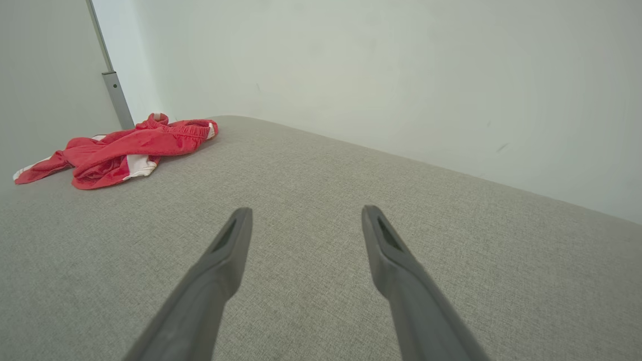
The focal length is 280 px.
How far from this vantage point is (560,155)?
0.441 metres

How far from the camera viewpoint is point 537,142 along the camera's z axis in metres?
0.453

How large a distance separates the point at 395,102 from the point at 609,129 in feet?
1.081

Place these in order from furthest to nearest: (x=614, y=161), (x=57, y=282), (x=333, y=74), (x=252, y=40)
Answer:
(x=252, y=40) > (x=333, y=74) > (x=614, y=161) > (x=57, y=282)

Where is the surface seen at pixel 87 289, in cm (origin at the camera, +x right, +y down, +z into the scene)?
(-19.5, 9.0, 21.3)

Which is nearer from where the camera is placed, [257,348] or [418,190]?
[257,348]

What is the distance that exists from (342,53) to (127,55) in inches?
34.59

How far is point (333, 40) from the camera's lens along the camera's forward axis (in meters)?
0.591

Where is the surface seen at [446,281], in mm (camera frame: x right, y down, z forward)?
(96, 76, 202)

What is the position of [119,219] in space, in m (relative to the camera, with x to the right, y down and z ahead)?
(-0.212, 0.041, 0.281)

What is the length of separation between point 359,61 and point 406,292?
1.881ft

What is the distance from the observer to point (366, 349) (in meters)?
0.162

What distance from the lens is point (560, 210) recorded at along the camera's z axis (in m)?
0.296

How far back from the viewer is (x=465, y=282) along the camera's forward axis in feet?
0.662

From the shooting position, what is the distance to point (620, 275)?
0.208m

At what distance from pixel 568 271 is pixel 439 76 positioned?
38.8cm

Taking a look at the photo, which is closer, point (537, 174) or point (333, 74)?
point (537, 174)

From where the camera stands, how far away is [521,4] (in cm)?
41.0

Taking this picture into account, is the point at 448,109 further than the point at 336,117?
No

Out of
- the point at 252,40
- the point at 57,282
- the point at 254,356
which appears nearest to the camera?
the point at 254,356

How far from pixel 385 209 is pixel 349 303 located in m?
0.117

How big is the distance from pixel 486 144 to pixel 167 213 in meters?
0.512

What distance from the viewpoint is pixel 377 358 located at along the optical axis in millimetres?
158
